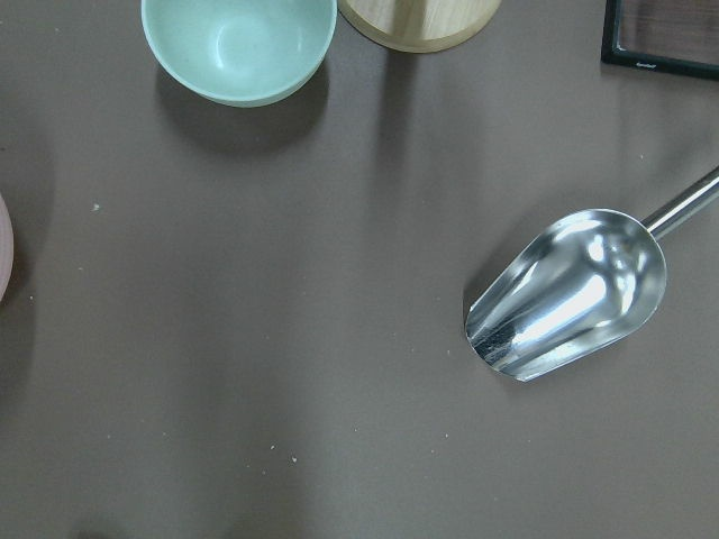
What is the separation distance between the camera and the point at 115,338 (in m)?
0.39

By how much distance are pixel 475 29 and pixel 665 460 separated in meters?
0.37

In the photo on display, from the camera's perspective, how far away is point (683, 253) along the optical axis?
41.7 cm

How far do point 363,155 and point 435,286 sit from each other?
0.12 meters

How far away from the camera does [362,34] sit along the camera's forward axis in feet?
1.36

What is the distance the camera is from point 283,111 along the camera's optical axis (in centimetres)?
41.1

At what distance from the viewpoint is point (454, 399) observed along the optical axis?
40.1 cm

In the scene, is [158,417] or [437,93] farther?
[437,93]

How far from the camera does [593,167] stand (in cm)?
41.8

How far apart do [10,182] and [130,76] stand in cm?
12.3

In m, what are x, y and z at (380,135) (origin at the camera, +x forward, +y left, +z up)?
(0.413, -0.015, 0.105)

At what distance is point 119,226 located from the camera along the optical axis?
39.9 cm

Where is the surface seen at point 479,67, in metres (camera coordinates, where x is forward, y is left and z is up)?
(0.420, -0.096, 0.162)

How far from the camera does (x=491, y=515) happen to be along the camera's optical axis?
1.299 feet

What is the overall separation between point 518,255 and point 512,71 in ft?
0.49

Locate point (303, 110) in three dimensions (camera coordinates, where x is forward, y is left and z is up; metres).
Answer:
(0.411, 0.045, 0.125)

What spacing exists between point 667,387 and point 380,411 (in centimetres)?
22.8

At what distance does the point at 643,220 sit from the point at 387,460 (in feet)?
0.86

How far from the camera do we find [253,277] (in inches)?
15.78
